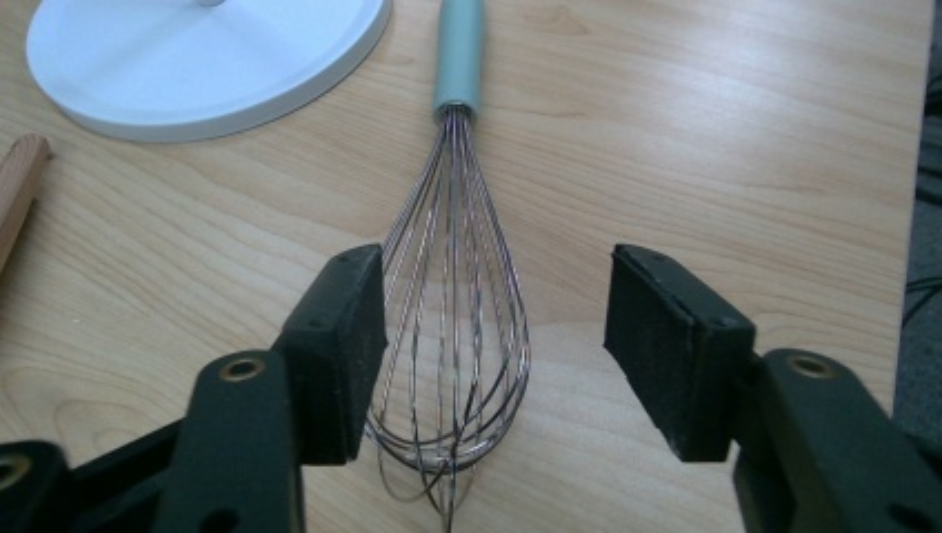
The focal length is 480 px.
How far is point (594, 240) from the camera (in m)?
0.209
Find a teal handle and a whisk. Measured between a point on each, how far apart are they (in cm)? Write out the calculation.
Teal handle: at (456, 65), depth ~ 22.9 cm
Whisk: at (456, 360), depth ~ 18.6 cm
Gap across the image ~ 13.2 cm
Depth gap = 22.9 - 18.6 = 4.3 cm
Distance = sqrt(gap across the image**2 + depth gap**2) = sqrt(13.2**2 + 4.3**2) = 13.9 cm
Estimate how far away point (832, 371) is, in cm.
6.9
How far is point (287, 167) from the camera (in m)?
0.235
